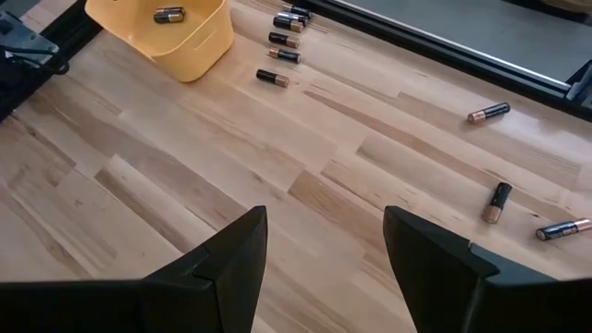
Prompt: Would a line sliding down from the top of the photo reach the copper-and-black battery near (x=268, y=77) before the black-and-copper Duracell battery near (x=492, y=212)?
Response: Yes.

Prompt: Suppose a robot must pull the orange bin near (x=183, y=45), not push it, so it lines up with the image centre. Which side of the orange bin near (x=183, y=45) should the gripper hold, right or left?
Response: Right.

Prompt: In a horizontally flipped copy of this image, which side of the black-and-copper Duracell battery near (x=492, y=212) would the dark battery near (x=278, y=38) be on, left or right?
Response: Right.

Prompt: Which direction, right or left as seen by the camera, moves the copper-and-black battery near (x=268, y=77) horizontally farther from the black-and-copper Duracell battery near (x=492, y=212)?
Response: Left.

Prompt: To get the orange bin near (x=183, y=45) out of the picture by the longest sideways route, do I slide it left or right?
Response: Right.

